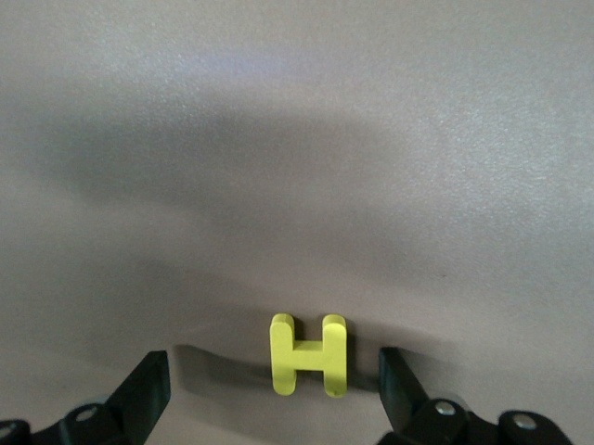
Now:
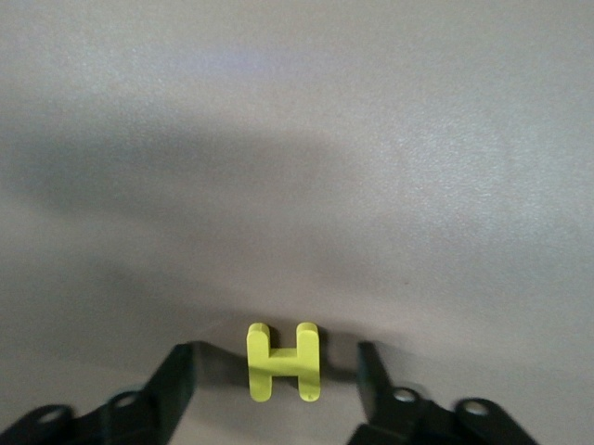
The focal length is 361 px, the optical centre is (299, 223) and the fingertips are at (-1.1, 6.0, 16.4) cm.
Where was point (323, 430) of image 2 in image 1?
[350, 428]
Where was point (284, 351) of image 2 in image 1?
[309, 344]
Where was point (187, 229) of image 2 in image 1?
[209, 214]
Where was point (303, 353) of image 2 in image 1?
[330, 347]
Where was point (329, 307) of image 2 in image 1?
[358, 299]
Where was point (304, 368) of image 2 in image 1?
[330, 363]
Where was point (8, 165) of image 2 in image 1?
[33, 147]
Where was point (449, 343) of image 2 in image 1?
[492, 344]
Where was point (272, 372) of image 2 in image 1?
[296, 365]
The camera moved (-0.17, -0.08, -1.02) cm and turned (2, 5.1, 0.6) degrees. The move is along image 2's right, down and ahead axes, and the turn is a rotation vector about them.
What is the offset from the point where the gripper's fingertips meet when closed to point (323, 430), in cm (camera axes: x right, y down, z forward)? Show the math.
In image 1: (350, 428)
Lens distortion: small
Without the rotation = (350, 428) rotated by (-2, -5.1, -0.6) degrees = (320, 443)
Shift in y = 443 − 430 = 13 px
Pixels from centre = 443 − 223 = 220 px
Depth = (focal length × move down − pixels from centre × move ahead) ÷ shift = (361 × (-0.08) − 220 × (-1.02)) ÷ 13 = (-28.88 − (-224.4)) ÷ 13 = 195.52 ÷ 13 = 15.0 cm
Right of the camera = (x − centre x) × depth ÷ focal length = (323 − 299) × 15.0 ÷ 361 = 1.0 cm
Down from the camera = (y − centre y) × depth ÷ focal length = (430 − 223) × 15.0 ÷ 361 = 8.6 cm
Offset = (right, down, depth) − fingertips = (1.0, 8.6, 15.0) − (-1.1, 6.0, 16.4) = (2.1, 2.6, -1.4) cm
Would closing now pinch that exact spot? no
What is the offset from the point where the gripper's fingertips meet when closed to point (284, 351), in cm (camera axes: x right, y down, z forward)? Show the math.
In image 1: (309, 344)
Lens distortion: small
Without the rotation = (309, 344) rotated by (-2, -5.1, -0.6) degrees = (278, 358)
Shift in y = 358 − 351 = 7 px, too small to triangulate
Depth by eye ≈ 14.9 cm
Right of the camera = (x − centre x) × depth ÷ focal length = (284 − 299) × 14.9 ÷ 361 = -0.6 cm
Down from the camera = (y − centre y) × depth ÷ focal length = (351 − 223) × 14.9 ÷ 361 = 5.3 cm
Offset = (right, down, depth) − fingertips = (-0.6, 5.3, 14.9) − (-1.1, 6.0, 16.4) = (0.5, -0.7, -1.5) cm
Would closing now pinch that exact spot? yes
